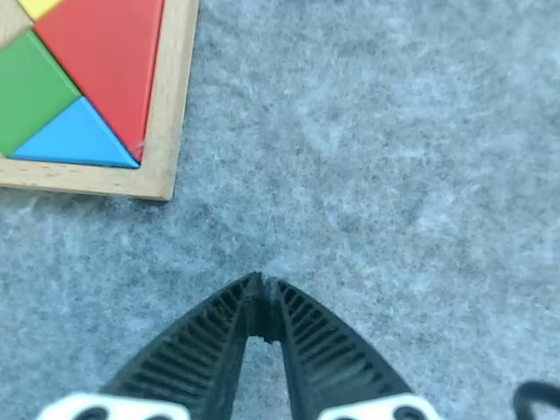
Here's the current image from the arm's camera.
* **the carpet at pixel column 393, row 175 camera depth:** 13.6 cm
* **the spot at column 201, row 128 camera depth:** 14.5 cm
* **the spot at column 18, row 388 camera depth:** 13.6 cm
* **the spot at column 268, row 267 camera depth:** 13.5 cm
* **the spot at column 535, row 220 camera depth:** 13.1 cm
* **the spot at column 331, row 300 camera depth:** 13.3 cm
